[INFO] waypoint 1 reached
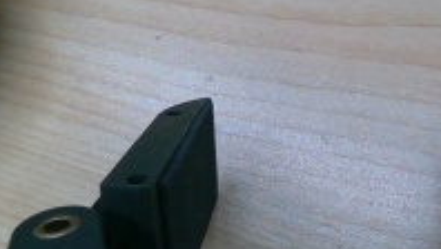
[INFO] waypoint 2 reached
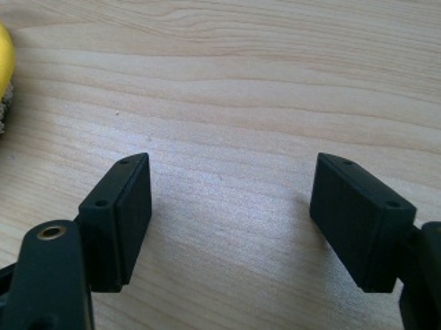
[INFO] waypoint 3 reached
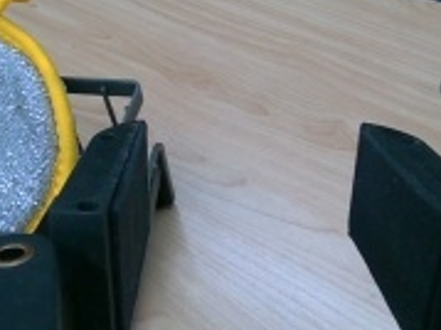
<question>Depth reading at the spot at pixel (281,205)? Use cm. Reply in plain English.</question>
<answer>The spot at pixel (281,205) lies at roughly 32.4cm from the camera.</answer>
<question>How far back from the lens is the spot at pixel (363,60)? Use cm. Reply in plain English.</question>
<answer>The depth at the spot at pixel (363,60) is 39.8cm.</answer>
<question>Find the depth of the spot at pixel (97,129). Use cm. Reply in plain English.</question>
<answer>The spot at pixel (97,129) has a depth from the camera of 38.2cm.</answer>
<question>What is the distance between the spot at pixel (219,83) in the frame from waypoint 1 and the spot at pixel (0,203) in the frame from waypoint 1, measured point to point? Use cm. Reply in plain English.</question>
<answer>The segment joining the spot at pixel (219,83) in the frame from waypoint 1 and the spot at pixel (0,203) in the frame from waypoint 1 has a length of 5.6cm.</answer>
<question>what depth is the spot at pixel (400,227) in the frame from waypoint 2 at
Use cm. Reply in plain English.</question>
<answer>The depth at the spot at pixel (400,227) in the frame from waypoint 2 is 6.7cm.</answer>
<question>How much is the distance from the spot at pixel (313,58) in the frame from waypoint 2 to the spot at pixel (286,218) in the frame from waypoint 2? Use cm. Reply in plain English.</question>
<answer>Straight-line distance, the spot at pixel (313,58) in the frame from waypoint 2 to the spot at pixel (286,218) in the frame from waypoint 2: 8.6cm.</answer>
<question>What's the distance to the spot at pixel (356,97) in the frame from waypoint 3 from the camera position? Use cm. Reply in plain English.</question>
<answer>The spot at pixel (356,97) in the frame from waypoint 3 sits 37.5cm from the camera.</answer>
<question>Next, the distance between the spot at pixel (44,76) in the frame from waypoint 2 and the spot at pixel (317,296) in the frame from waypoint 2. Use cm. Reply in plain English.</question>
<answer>Straight-line distance, the spot at pixel (44,76) in the frame from waypoint 2 to the spot at pixel (317,296) in the frame from waypoint 2: 14.8cm.</answer>
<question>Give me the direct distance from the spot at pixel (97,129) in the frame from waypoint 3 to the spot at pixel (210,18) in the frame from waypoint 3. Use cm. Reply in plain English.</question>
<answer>Measured in 3D, the distance from the spot at pixel (97,129) in the frame from waypoint 3 to the spot at pixel (210,18) in the frame from waypoint 3 is 14.4cm.</answer>
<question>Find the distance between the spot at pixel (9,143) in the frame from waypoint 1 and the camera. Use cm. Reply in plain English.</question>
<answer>From the look of it, the spot at pixel (9,143) in the frame from waypoint 1 is 12.6cm from the camera.</answer>
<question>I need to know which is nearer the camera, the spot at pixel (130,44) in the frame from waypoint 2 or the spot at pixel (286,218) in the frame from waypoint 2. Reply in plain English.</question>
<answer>Measured from the camera, the closer of the spot at pixel (130,44) in the frame from waypoint 2 and the spot at pixel (286,218) in the frame from waypoint 2 is the spot at pixel (286,218) in the frame from waypoint 2.</answer>
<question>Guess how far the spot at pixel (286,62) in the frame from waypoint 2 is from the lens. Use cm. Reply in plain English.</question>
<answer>The distance between the camera and the spot at pixel (286,62) in the frame from waypoint 2 comes out to 14.8cm.</answer>
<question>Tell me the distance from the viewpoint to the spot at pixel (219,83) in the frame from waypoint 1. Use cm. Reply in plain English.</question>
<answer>The spot at pixel (219,83) in the frame from waypoint 1 is at a depth of 12.6cm.</answer>
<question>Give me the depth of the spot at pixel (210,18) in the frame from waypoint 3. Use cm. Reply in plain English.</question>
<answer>The spot at pixel (210,18) in the frame from waypoint 3 lies at roughly 45.0cm from the camera.</answer>
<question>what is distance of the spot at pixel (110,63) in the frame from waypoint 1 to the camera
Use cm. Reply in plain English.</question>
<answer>The camera sees the spot at pixel (110,63) in the frame from waypoint 1 at a depth of 13.4cm.</answer>
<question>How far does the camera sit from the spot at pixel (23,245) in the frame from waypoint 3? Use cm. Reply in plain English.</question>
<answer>The spot at pixel (23,245) in the frame from waypoint 3 appears at a camera distance of 7.1cm.</answer>
